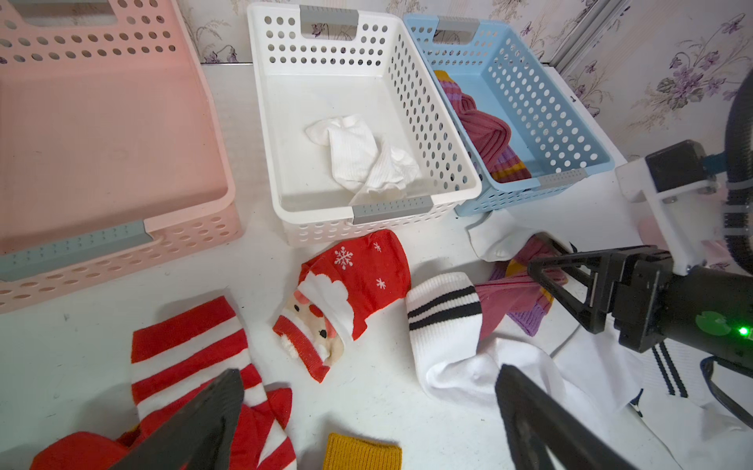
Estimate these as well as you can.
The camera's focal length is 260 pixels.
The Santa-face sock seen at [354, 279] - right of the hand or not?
nope
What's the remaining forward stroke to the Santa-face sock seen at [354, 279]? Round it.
0.16 meters
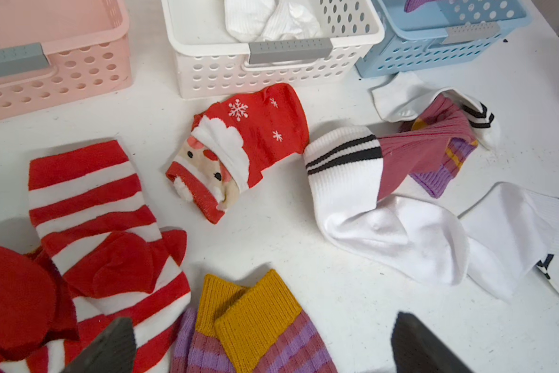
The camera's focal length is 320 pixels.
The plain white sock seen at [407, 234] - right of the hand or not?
yep
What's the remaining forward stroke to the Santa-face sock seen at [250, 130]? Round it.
0.23 meters
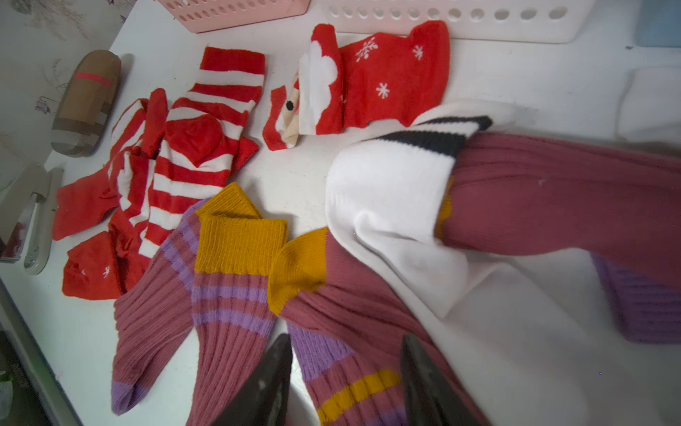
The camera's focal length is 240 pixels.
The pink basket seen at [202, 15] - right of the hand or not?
nope
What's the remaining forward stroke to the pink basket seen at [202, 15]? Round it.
0.30 meters
